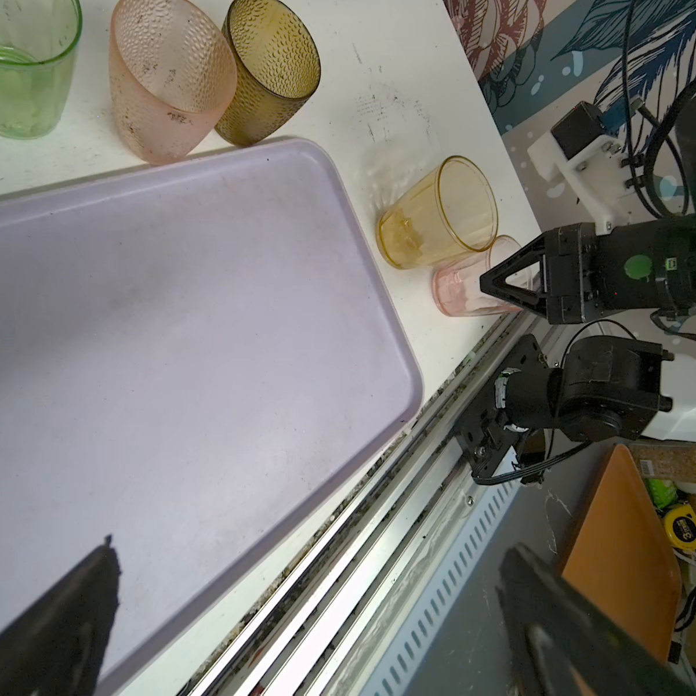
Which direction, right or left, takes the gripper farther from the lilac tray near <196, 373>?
Right.
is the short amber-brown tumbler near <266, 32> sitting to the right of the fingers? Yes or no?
No.
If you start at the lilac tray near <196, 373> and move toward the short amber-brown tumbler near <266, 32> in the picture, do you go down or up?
Up.
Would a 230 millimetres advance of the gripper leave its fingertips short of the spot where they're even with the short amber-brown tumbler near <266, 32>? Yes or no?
Yes.
